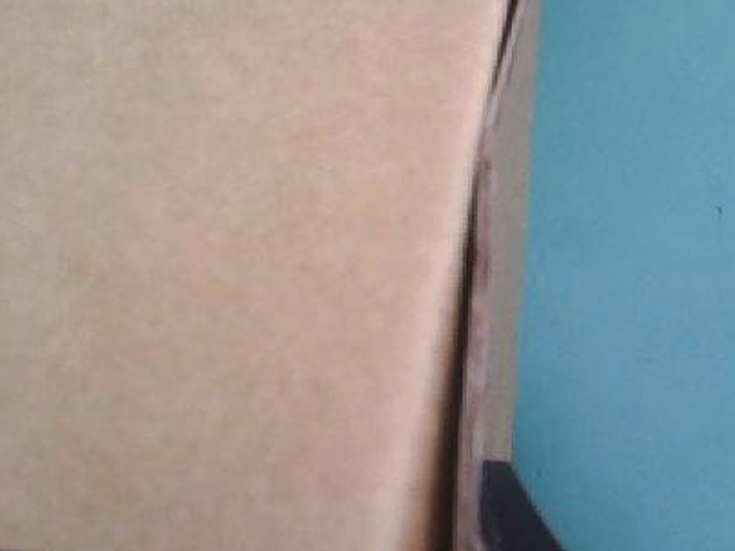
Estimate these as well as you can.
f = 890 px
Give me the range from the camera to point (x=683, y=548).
303 mm
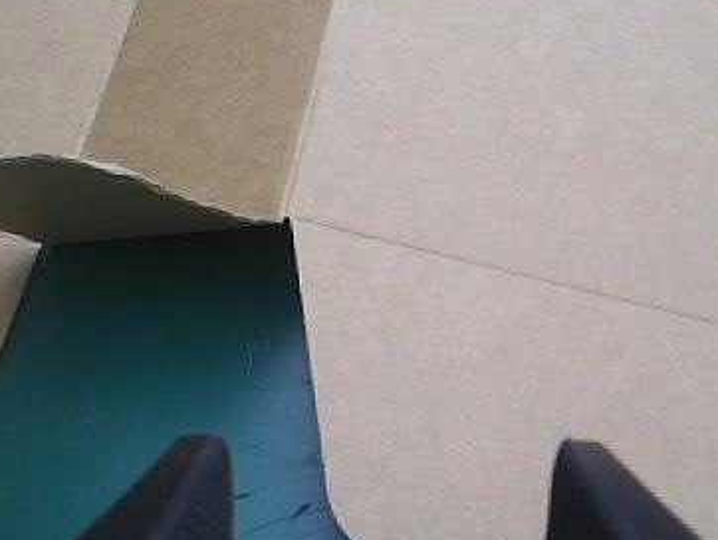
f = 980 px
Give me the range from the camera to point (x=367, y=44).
352 mm
